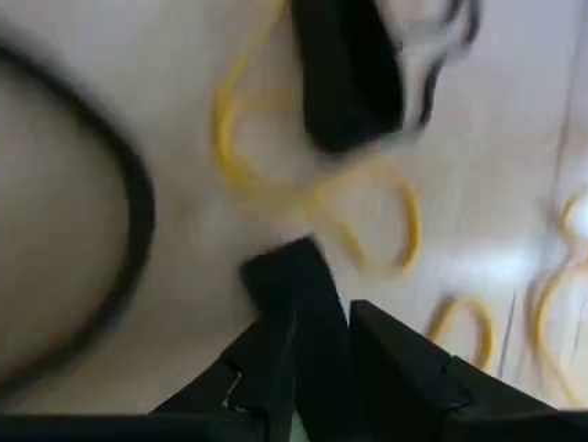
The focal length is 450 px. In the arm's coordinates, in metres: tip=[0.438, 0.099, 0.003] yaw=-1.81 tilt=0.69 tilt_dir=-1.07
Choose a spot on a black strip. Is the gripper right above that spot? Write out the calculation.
Black strip: pixel (289, 279)
Spot straight below the gripper: (329, 323)
Error right in the picture: about -0.010 m
Error up in the picture: about 0.011 m
Picture right, in the arm's axes = (cos(yaw), sin(yaw)) = (cos(-1.81), sin(-1.81)) = (-0.237, -0.972)
Picture up, in the arm's axes = (-sin(yaw), cos(yaw)) = (0.972, -0.237)
Move = error right * picture right + error up * picture up = -0.010 * (-0.237, -0.972) + 0.011 * (0.972, -0.237) = (0.013, 0.007) m
Target = tip + move = (0.438, 0.099) + (0.013, 0.007) = (0.451, 0.106) m
Distance to move = sqrt(0.013^2 + 0.007^2) = 0.015 m
Lined up (within 0.02 m)? 0.015 < 0.02, so yes
